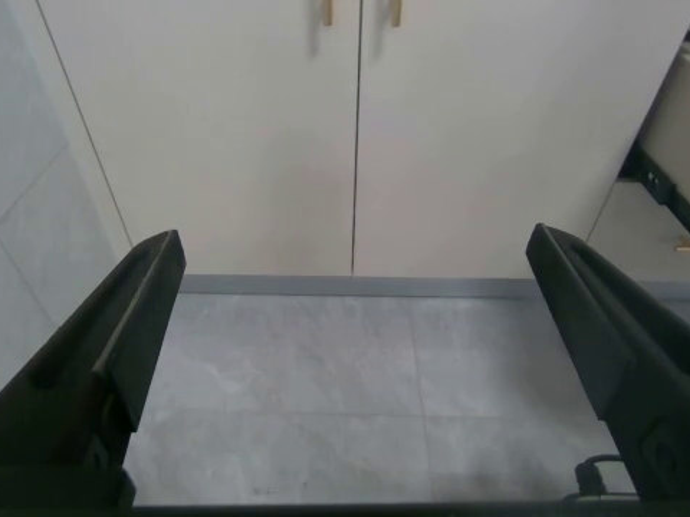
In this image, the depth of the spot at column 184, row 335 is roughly 0.96m.
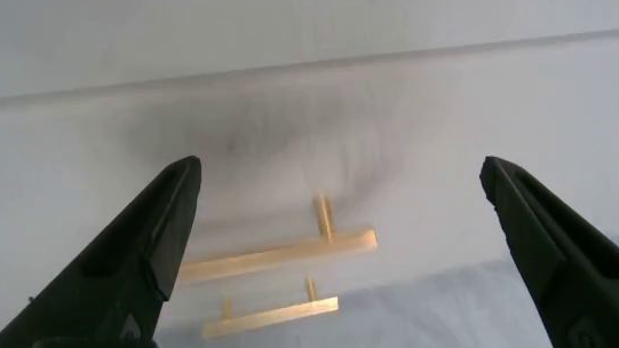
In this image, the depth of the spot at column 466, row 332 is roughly 0.62m.
